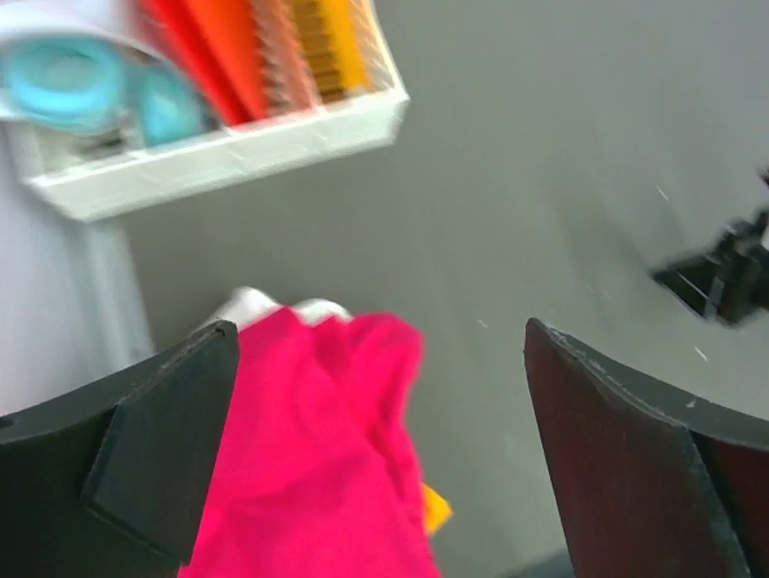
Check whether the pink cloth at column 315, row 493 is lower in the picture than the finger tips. yes
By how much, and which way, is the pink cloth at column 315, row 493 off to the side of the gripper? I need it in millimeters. 42 millimetres to the left
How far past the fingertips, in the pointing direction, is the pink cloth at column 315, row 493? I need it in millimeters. 22 millimetres
